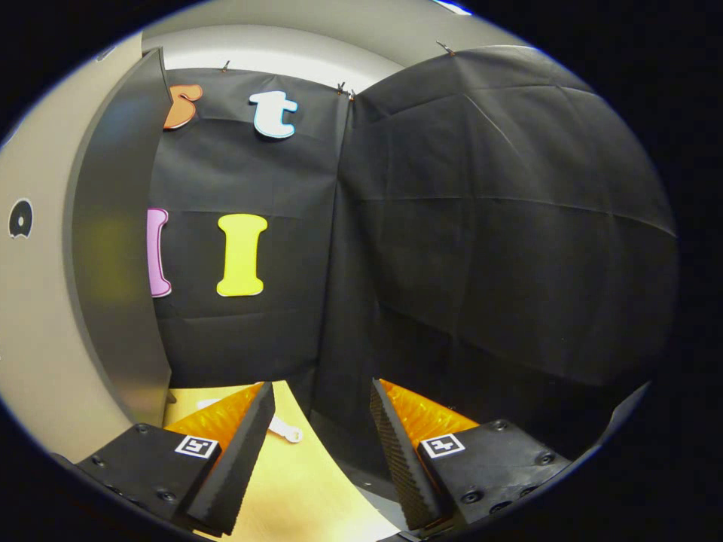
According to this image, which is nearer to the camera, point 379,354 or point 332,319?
point 379,354

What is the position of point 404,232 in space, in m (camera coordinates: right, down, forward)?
(0.120, -0.118, 0.642)

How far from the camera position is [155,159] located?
0.435m

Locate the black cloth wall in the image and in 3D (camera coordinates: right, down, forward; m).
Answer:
(486, 241), at (0.277, -0.074, 0.480)

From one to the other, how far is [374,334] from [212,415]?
0.677 m

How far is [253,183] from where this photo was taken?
655 millimetres

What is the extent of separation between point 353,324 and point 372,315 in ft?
0.385

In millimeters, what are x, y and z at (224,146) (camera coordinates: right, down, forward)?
(-404, -450, 566)

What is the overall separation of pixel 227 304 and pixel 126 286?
16.58 inches

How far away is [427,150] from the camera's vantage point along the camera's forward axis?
1.858 feet

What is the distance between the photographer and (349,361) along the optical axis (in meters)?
0.824

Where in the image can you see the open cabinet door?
[113,248]

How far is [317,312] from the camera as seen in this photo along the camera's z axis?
0.894m

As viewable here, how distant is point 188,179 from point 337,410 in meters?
1.125

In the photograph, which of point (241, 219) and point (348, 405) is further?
point (348, 405)

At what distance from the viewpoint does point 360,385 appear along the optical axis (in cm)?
78.0

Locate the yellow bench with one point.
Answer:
(297,482)

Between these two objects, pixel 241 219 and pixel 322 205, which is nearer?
pixel 241 219

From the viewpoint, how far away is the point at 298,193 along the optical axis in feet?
2.480

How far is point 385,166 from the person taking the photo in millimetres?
673
